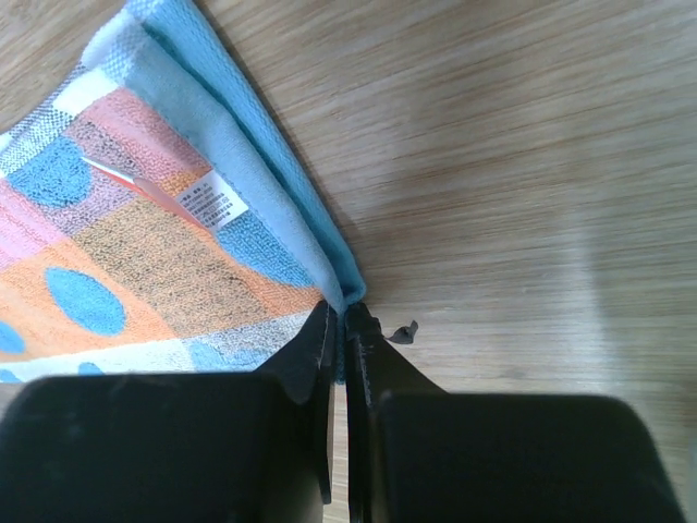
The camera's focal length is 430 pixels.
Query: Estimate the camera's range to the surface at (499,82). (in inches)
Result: Its depth is about 3.7 in.
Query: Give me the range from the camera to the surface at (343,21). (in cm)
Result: Depth: 9.7 cm.
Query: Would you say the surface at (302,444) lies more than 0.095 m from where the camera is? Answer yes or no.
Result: no
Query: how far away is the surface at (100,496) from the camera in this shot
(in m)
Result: It's about 0.029 m away.
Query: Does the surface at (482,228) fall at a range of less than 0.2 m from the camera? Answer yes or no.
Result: yes
